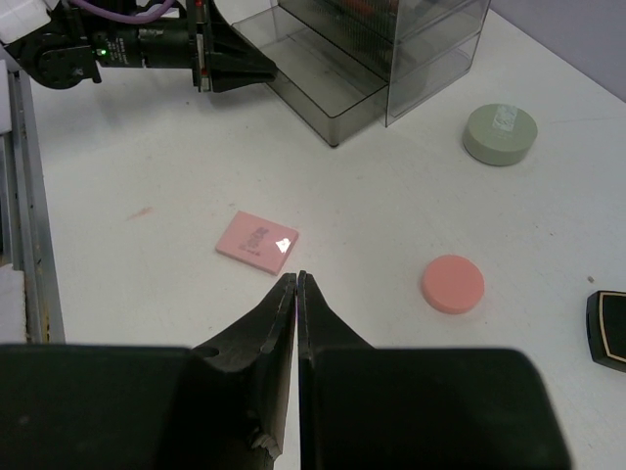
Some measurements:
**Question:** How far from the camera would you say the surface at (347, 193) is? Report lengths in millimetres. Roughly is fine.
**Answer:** approximately 436 millimeters

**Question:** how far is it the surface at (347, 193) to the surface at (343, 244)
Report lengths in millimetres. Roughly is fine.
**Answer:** approximately 67 millimeters

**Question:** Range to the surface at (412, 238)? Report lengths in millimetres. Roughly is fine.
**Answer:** approximately 401 millimeters

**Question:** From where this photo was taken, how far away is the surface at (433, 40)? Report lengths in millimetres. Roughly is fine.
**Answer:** approximately 429 millimeters

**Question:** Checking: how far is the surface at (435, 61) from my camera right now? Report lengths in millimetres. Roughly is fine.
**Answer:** approximately 460 millimeters

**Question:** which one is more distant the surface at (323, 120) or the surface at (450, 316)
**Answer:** the surface at (323, 120)

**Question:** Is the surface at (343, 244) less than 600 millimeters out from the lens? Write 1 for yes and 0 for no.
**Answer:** 1

